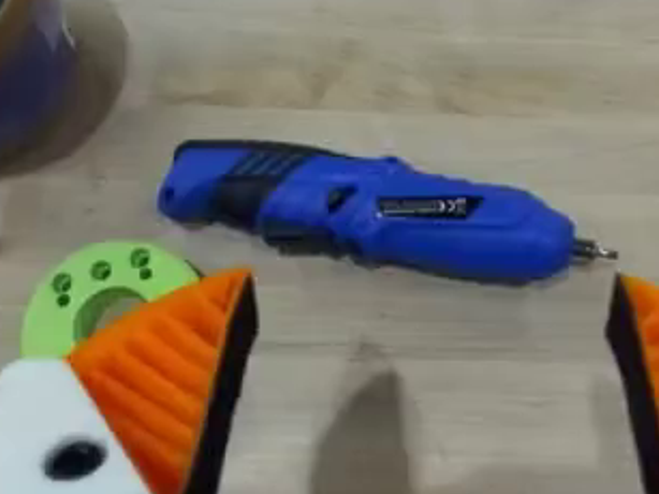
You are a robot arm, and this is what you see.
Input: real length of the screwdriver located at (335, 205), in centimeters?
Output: About 23cm.
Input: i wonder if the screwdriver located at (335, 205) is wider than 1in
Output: Yep.
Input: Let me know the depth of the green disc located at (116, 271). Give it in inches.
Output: About 15in.
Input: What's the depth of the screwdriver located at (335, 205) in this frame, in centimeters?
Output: About 38cm.
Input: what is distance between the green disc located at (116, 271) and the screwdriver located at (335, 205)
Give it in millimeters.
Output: About 116mm.
